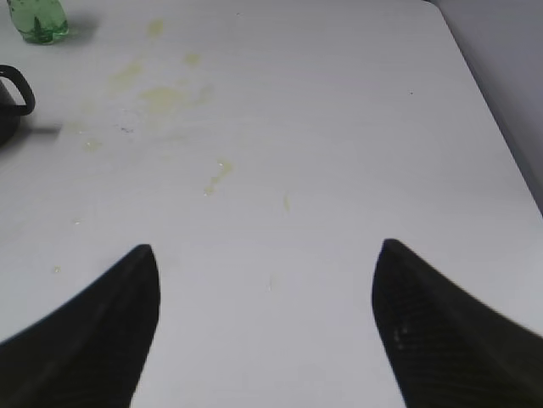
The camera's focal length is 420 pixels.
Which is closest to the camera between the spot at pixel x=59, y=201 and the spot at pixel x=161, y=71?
spot at pixel x=59, y=201
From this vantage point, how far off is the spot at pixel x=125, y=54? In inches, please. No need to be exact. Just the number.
20
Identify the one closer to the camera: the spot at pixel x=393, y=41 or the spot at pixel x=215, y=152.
spot at pixel x=215, y=152
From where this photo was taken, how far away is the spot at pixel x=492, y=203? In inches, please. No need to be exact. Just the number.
15
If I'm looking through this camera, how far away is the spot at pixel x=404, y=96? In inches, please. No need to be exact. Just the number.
19
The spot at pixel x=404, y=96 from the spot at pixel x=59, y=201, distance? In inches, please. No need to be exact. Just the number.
15
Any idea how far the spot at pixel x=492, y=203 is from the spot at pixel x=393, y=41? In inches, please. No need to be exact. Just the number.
10
